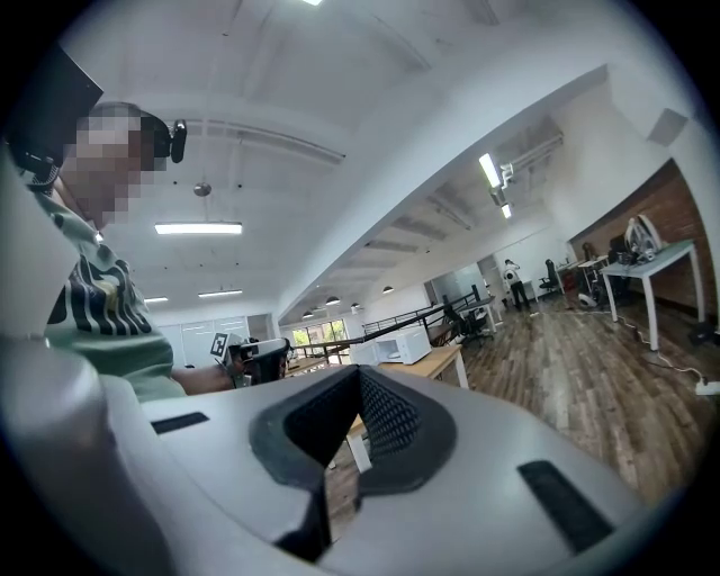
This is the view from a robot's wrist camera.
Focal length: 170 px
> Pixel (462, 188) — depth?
Pixel (462, 188) sits about 3.451m away.
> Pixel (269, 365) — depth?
Pixel (269, 365) sits about 0.318m away.
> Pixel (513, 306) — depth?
Pixel (513, 306) sits about 5.040m away.
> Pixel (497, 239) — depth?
Pixel (497, 239) sits about 5.141m away.
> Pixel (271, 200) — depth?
Pixel (271, 200) sits about 2.721m away.
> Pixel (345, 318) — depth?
Pixel (345, 318) sits about 7.255m away.
